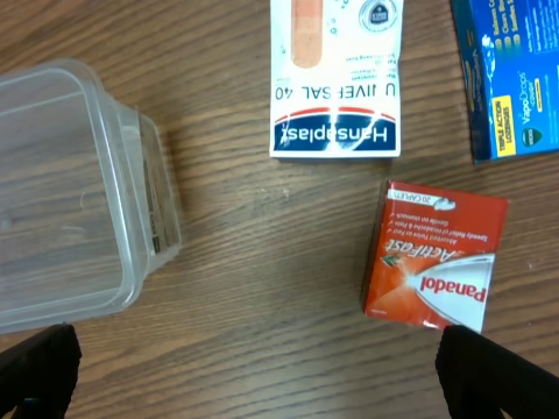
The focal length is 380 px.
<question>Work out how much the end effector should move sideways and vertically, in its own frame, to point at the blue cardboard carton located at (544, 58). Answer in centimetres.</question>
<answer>It's 17 centimetres right and 6 centimetres up in the gripper's frame.</answer>
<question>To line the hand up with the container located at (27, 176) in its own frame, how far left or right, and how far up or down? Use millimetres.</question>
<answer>The alignment correction needed for the container located at (27, 176) in the end effector's frame is 187 millimetres left and 34 millimetres down.</answer>
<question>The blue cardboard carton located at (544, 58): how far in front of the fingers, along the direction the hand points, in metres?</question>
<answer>0.16 metres more.</answer>
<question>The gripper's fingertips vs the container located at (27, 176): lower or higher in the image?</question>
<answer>The gripper's fingertips are lower in the image.</answer>
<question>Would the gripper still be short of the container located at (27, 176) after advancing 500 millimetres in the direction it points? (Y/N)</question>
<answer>N</answer>
